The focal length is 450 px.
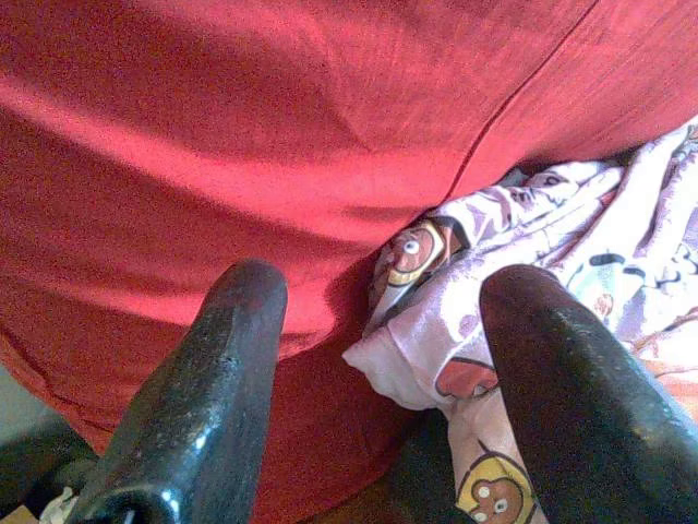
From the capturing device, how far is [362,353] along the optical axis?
0.389 metres

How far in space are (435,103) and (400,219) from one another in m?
0.120

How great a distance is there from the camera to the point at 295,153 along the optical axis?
167mm

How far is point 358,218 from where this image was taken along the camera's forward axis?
244mm

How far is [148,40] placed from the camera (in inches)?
4.27

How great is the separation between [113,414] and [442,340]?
260 millimetres

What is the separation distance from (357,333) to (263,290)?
0.356 meters

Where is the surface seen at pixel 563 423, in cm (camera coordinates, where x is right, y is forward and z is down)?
(3.4, 6.9, 2.5)

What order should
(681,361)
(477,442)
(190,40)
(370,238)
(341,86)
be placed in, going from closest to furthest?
(190,40) → (341,86) → (370,238) → (681,361) → (477,442)

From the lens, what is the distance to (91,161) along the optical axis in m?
0.129

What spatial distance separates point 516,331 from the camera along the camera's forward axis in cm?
8.7

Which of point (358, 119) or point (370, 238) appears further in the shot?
point (370, 238)

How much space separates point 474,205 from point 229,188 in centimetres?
28.3

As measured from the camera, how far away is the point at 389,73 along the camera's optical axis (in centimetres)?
15.7

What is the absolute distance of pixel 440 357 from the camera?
375 millimetres

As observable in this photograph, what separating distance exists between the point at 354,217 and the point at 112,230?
0.121 meters

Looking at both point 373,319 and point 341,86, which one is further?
point 373,319

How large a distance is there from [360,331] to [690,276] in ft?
1.180

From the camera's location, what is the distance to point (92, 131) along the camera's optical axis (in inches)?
4.78

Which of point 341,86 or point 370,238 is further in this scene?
point 370,238

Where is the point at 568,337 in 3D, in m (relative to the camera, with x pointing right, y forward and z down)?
(0.036, 0.071, 0.012)

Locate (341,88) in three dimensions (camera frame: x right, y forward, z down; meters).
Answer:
(-0.003, 0.151, -0.060)

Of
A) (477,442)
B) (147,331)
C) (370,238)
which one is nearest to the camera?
(147,331)
